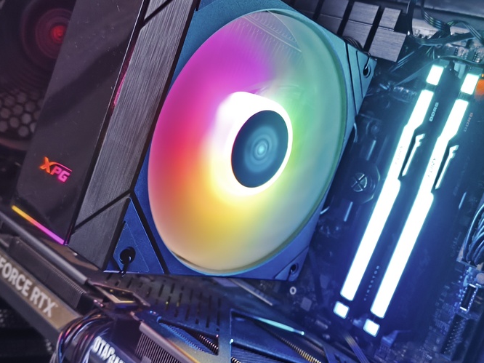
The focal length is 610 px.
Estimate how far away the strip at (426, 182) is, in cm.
27.8
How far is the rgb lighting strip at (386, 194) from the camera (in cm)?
28.9
